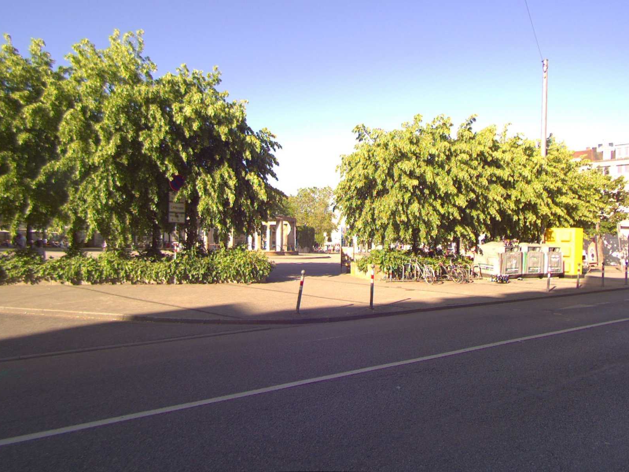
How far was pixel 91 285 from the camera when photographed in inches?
466

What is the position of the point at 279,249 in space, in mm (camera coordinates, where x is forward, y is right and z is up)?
(34932, -3146, -1185)

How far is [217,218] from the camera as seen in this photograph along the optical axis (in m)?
14.0

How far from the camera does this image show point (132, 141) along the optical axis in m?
12.9

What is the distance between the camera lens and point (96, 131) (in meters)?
11.2

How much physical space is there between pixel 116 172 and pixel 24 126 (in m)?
3.31

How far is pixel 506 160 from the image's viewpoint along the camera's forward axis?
58.6 feet

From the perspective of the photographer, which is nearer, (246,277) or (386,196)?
(246,277)

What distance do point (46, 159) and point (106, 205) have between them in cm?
204

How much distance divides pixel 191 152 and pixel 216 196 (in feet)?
5.59

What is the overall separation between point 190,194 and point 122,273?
11.0 feet

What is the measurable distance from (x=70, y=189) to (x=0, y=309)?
4.70 metres

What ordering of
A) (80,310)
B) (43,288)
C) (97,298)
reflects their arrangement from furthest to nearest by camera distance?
(43,288) → (97,298) → (80,310)

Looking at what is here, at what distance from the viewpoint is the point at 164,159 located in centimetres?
1230

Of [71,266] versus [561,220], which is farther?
[561,220]

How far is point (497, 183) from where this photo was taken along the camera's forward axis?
17.7 meters

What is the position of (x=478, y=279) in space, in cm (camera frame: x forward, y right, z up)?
(1590, 680, -172)

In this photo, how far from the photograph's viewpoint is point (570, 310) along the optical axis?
9.23 m

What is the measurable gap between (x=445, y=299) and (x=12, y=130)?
45.1 feet

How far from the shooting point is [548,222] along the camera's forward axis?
67.2 feet

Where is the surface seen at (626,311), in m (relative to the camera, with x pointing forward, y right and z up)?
(9.05, 7.39, -1.71)

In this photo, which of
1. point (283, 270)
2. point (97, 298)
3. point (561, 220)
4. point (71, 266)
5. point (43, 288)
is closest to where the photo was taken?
point (97, 298)

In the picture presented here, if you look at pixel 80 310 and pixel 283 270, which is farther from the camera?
pixel 283 270
